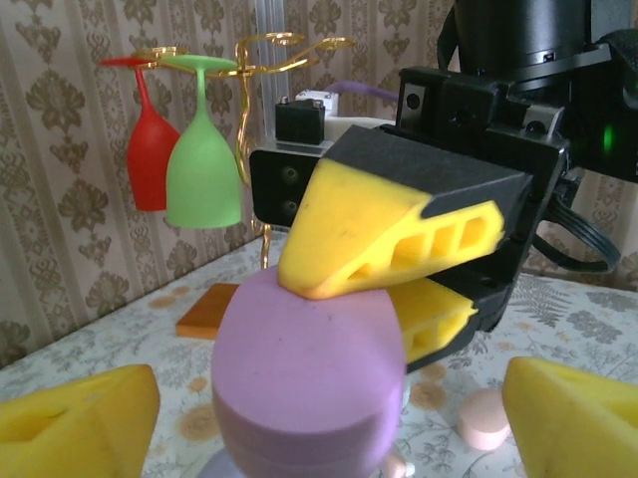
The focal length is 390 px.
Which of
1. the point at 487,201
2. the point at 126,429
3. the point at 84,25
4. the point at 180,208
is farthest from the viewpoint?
the point at 84,25

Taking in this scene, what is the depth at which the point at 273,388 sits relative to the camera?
7.5 centimetres

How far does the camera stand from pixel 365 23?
0.694 metres

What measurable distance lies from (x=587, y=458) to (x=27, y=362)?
574 millimetres

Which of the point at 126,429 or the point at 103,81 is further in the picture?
the point at 103,81

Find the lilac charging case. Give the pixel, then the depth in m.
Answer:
(299, 378), 0.077 m

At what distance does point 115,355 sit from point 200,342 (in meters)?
0.102

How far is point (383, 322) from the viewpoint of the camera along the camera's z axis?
0.089 m

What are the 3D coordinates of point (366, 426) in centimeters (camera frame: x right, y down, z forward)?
(0.8, 3.4, 7.1)

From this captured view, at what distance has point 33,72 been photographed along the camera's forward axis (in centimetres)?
45.4

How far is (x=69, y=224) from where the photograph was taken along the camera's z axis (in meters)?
0.513

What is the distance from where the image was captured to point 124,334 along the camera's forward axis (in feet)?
1.688

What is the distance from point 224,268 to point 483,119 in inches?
24.62

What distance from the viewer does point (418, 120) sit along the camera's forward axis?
0.150 m

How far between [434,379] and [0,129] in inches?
21.91

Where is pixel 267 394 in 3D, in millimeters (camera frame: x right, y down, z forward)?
(-11, 30, 74)

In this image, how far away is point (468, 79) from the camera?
134 millimetres

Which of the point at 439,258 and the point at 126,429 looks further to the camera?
the point at 439,258
